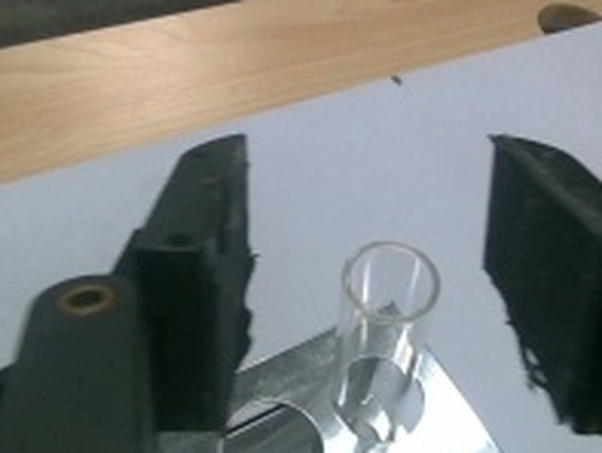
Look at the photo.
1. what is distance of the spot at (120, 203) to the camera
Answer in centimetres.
24.4 cm
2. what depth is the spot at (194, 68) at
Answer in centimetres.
32.3 cm
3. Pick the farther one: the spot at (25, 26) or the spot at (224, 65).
the spot at (25, 26)
